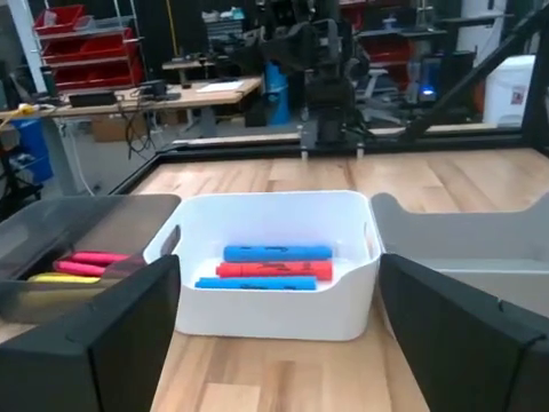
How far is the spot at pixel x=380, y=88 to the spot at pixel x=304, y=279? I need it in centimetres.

376.3

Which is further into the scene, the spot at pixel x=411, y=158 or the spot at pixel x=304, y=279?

spot at pixel x=411, y=158

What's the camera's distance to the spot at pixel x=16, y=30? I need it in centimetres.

342.9

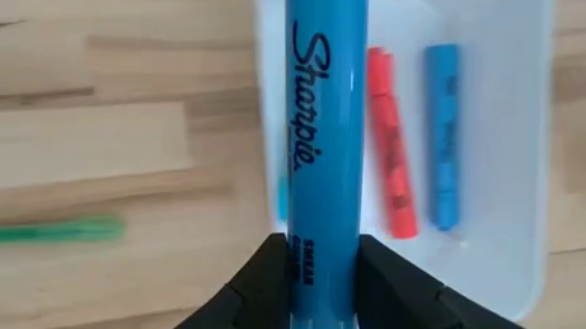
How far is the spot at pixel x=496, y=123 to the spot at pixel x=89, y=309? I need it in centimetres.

27.4

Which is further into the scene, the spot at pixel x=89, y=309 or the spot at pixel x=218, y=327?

spot at pixel x=89, y=309

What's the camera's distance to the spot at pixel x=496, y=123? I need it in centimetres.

24.1

